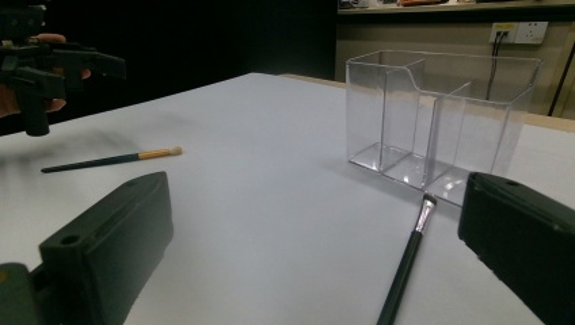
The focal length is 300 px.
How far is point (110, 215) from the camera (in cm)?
6.2
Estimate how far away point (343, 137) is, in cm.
35.3
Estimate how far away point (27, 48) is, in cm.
32.5
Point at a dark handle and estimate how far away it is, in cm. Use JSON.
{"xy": [392, 304], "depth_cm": 15.5}
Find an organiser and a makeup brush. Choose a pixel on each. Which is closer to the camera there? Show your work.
Organiser: at (438, 104), depth ≈ 20.4 cm
Makeup brush: at (147, 155), depth ≈ 34.4 cm
Comparison: 20.4 < 34.4
Answer: organiser
